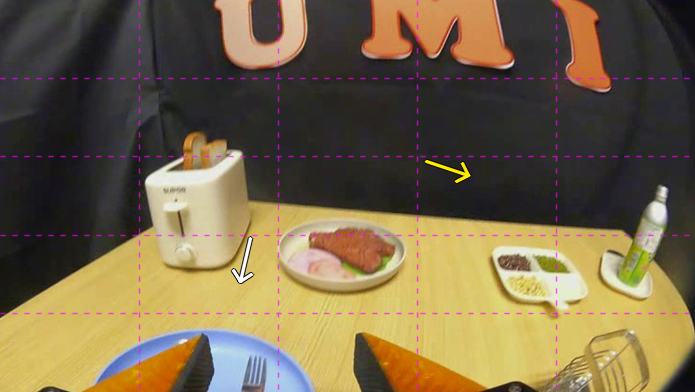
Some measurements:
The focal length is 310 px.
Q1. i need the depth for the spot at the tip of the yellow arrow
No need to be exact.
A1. The camera is 67 cm from the spot at the tip of the yellow arrow.

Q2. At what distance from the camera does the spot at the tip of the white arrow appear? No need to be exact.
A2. The camera is 43 cm from the spot at the tip of the white arrow.

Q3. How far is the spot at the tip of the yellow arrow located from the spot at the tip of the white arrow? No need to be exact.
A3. About 54 cm.

